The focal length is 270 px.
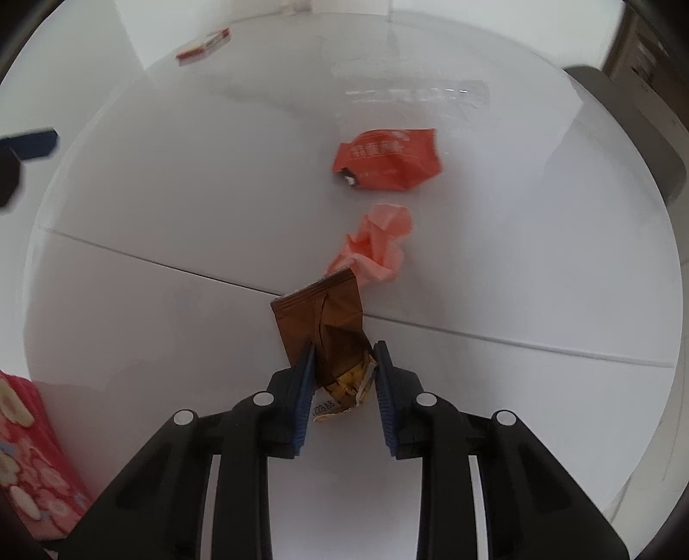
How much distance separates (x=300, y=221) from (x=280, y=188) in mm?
34

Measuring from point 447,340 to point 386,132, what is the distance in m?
0.142

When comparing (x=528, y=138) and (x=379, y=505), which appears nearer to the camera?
(x=379, y=505)

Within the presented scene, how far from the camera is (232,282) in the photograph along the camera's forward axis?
0.155m

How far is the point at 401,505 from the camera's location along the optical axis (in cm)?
10.5

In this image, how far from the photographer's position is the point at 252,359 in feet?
0.453

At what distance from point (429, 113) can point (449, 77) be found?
0.119 metres

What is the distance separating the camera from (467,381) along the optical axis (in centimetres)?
12.9

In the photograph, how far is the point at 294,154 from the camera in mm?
190

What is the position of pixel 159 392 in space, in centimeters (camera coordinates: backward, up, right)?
(-13.1, -7.0, -11.9)

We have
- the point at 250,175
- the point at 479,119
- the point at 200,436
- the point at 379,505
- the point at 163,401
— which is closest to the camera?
the point at 200,436

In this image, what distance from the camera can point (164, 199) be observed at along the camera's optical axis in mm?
184

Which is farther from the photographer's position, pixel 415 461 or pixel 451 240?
pixel 451 240

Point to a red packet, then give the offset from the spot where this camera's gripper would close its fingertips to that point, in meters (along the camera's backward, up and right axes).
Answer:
(389, 159), offset (-0.030, 0.118, 0.029)

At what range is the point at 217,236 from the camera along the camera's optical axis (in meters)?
0.167

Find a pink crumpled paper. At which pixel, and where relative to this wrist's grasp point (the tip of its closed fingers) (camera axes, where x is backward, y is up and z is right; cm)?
(379, 245), offset (-0.7, 5.6, 1.7)

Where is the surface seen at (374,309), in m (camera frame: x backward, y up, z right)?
(-0.145, -0.015, 0.017)

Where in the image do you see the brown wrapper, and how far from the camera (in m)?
[327, 327], 0.119 m

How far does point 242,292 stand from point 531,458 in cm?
15.9

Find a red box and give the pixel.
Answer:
(204,45)

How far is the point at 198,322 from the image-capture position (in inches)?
5.77
